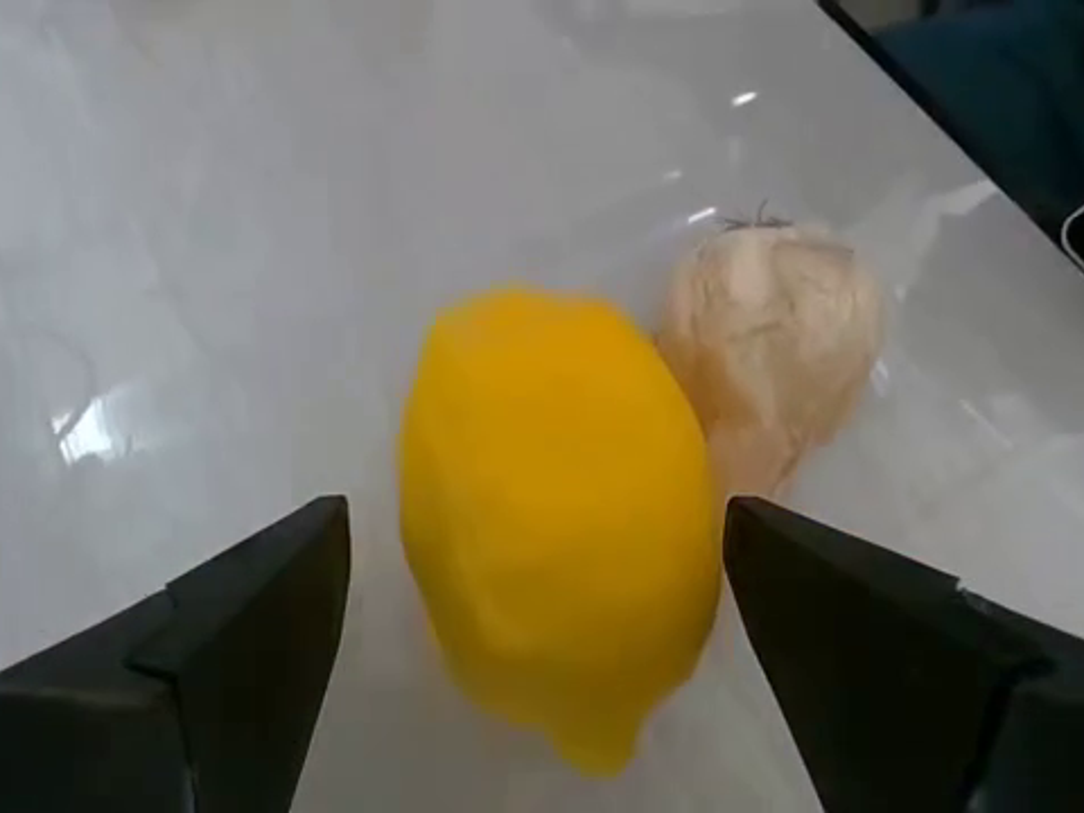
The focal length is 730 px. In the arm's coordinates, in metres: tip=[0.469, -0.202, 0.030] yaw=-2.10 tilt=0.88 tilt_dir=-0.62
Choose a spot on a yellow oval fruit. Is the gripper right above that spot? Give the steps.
Yellow oval fruit: pixel (565, 534)
Going straight down, the gripper lands at: (545, 541)
Gap right in the picture ≈ -0.002 m
Gap up in the picture ≈ -0.008 m
Picture right, in the arm's axes = (cos(yaw), sin(yaw)) = (cos(-2.10), sin(-2.10)) = (-0.505, -0.863)
Picture up, in the arm's axes = (-sin(yaw), cos(yaw)) = (0.863, -0.505)
Move = gap right × picture right + gap up × picture up = -0.002 × (-0.505, -0.863) + (-0.008) × (0.863, -0.505) = (-0.006, 0.006) m
Goal = tip + move = (0.469, -0.202) + (-0.006, 0.006) = (0.463, -0.196) m
Length of the move = √((-0.006)² + 0.006²) = 0.008 m
Lined up (within 0.02 m)? 0.008 < 0.02, so yes
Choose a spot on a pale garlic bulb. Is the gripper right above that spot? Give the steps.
Pale garlic bulb: pixel (773, 351)
Going straight down, the gripper lands at: (545, 541)
Gap right in the picture ≈ 0.033 m
Gap up in the picture ≈ 0.024 m
Picture right, in the arm's axes = (cos(yaw), sin(yaw)) = (cos(-2.10), sin(-2.10)) = (-0.505, -0.863)
Picture up, in the arm's axes = (-sin(yaw), cos(yaw)) = (0.863, -0.505)
Move = gap right × picture right + gap up × picture up = 0.033 × (-0.505, -0.863) + 0.024 × (0.863, -0.505) = (0.004, -0.041) m
Goal = tip + move = (0.469, -0.202) + (0.004, -0.041) = (0.473, -0.243) m
Length of the move = √(0.004² + (-0.041)²) = 0.041 m
Lined up (within 0.02 m)? 0.041 ≥ 0.02, so no
